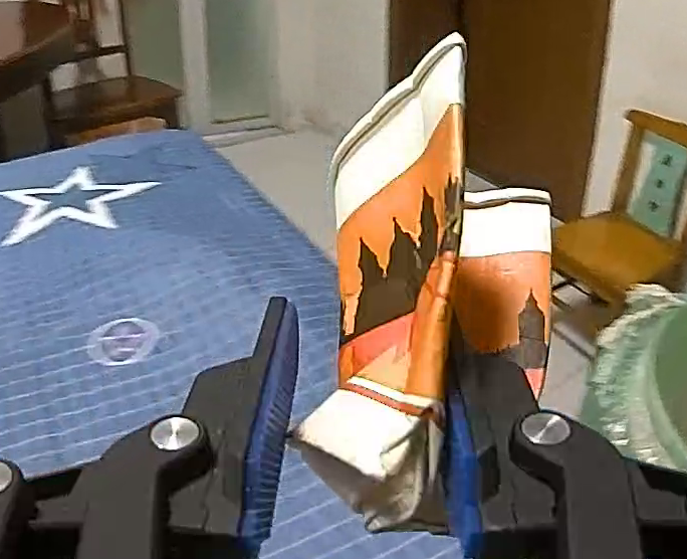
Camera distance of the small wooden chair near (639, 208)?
I'd estimate 4.5 feet.
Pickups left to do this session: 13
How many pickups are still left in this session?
There are 13 pickups left.
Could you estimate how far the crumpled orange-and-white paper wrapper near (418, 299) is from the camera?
0.3 feet or so.
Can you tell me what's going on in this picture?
A black gripper with blue pads holds up a folded orange-and-white item with dark spire shapes on it, beside a blue star-patterned surface in a room with wooden chairs.
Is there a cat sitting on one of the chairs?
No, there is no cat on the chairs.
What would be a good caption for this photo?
A gripper lifts a colorful folded wrapper indoors.
